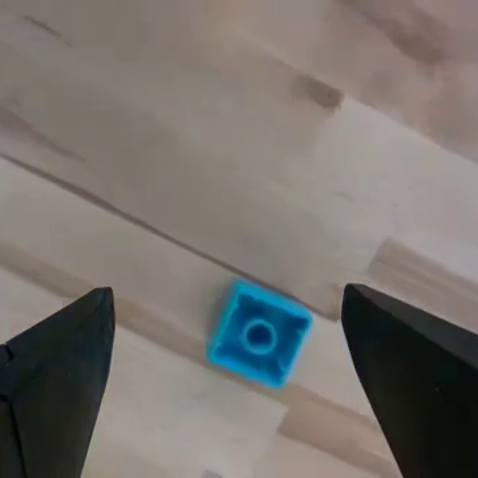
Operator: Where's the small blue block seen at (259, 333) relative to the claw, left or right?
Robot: right
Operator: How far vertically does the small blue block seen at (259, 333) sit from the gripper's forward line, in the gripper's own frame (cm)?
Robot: down by 4.0cm
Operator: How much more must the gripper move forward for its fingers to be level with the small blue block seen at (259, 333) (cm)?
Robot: around 5.1cm
